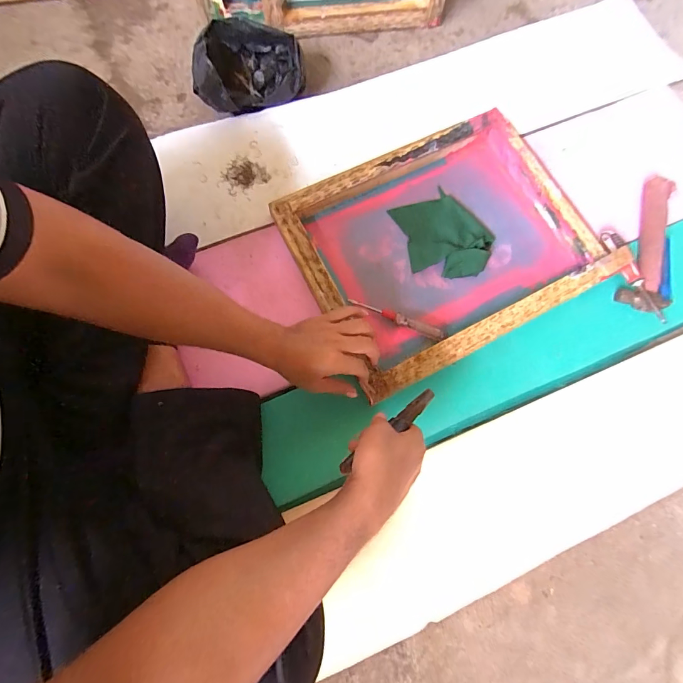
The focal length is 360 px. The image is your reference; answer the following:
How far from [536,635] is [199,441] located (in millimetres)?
519

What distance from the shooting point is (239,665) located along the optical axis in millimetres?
245

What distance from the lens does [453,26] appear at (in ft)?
2.49

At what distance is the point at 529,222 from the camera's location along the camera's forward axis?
2.056 feet

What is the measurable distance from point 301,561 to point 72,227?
1.095 feet

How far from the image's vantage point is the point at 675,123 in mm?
692

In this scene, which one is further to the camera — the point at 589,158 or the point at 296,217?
the point at 589,158

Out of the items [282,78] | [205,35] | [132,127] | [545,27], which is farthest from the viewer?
[545,27]

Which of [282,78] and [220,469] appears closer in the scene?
[220,469]

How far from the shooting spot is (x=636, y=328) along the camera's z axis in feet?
1.92

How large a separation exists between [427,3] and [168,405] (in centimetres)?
89.4

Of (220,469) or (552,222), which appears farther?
(552,222)

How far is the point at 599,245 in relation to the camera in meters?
0.59

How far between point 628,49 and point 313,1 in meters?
0.64

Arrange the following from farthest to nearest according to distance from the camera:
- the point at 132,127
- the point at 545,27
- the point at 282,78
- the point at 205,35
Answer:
the point at 545,27 → the point at 282,78 → the point at 205,35 → the point at 132,127

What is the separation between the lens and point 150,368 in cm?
47.4

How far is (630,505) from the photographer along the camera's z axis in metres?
0.53

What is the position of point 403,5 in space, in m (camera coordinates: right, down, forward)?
(0.125, -0.678, 0.728)

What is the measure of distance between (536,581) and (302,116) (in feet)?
2.85

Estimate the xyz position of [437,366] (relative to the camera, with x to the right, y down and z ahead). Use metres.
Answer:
(0.145, 0.037, 0.544)

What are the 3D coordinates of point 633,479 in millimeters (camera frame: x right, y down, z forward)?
(444, 210, 548)

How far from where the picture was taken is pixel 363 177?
2.032ft

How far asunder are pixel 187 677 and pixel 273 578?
0.241 feet
